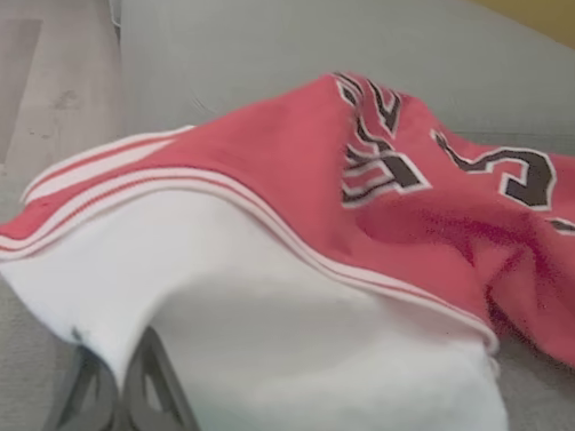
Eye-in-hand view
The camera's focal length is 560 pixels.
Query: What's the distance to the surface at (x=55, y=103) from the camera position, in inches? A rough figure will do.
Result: 54in.
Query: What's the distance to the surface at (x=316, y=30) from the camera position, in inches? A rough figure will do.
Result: 28in.
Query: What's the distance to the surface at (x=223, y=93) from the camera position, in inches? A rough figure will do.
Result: 22in.
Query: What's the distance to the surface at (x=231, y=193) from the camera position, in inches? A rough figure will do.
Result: 6in.
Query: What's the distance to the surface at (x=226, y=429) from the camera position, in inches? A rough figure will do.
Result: 5in.
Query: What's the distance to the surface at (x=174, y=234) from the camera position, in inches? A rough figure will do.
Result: 5in.
